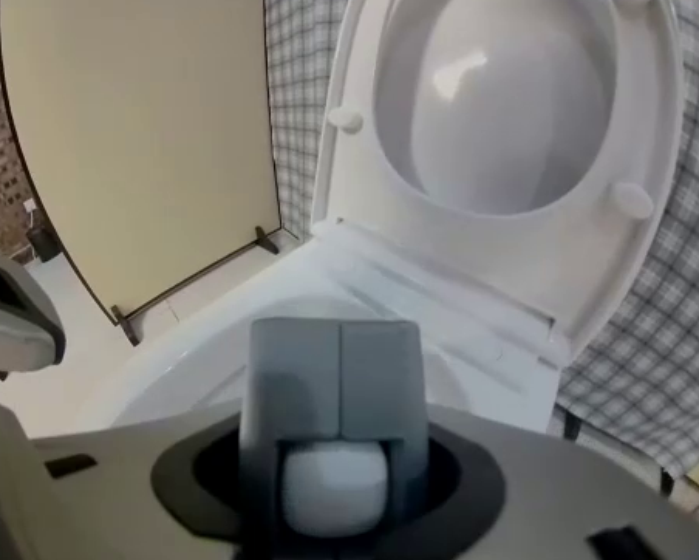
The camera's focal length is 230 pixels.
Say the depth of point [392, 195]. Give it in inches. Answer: Approximately 10.4in.
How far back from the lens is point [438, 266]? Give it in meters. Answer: Somewhere near 0.265m.
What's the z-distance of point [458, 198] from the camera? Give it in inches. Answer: The depth is 10.1in.
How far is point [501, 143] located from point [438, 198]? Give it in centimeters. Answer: 9.5cm
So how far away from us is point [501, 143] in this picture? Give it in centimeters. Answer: That's 20.9cm.
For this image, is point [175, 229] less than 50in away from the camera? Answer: Yep.
